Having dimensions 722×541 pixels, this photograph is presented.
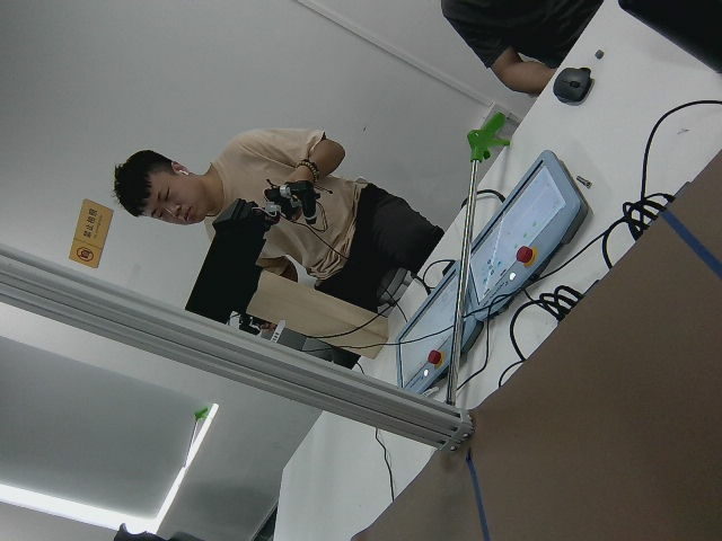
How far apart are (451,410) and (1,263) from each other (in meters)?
0.587

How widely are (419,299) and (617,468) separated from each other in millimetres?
885

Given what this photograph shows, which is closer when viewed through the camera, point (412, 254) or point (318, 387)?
point (318, 387)

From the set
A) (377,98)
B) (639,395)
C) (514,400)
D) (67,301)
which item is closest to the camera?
(639,395)

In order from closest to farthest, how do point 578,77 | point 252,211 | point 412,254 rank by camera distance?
point 578,77, point 252,211, point 412,254

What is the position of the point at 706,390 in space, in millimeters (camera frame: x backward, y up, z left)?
(-449, -105, -298)

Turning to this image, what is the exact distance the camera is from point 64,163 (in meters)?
2.527

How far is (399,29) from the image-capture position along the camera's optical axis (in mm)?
2232

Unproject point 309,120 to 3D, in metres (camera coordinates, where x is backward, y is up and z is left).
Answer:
(-2.440, 0.697, 0.246)

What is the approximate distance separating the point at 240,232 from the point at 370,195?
1.955 feet

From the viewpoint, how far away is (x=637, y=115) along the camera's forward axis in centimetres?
83.9

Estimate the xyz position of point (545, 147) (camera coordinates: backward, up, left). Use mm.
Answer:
(-1068, 250, -375)

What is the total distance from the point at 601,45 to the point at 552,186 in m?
0.324

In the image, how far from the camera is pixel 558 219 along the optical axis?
877 mm

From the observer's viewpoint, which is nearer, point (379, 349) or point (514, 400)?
point (514, 400)

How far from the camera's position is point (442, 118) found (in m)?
2.445

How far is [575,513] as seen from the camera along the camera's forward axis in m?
0.526

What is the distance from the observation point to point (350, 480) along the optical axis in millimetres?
1340

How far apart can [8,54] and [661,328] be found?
2728 mm

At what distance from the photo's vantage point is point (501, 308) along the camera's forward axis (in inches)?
38.04

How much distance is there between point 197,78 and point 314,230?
43.17 inches

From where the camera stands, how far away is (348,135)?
2483 mm

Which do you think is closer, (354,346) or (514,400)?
(514,400)
